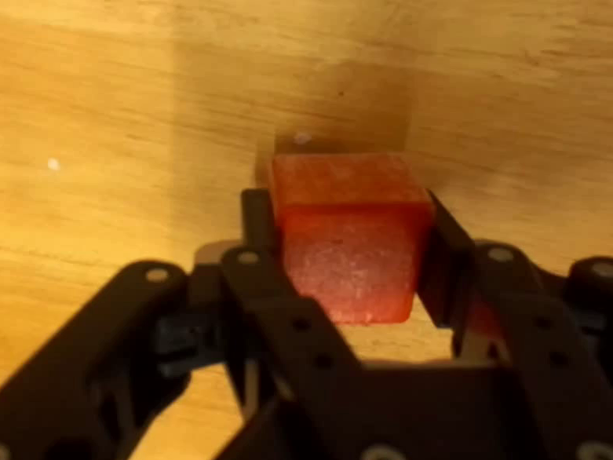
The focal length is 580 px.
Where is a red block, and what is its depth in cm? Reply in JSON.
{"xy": [352, 202], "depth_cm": 13.4}
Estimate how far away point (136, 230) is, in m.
0.197
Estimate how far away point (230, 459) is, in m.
0.075
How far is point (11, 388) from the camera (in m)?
0.087
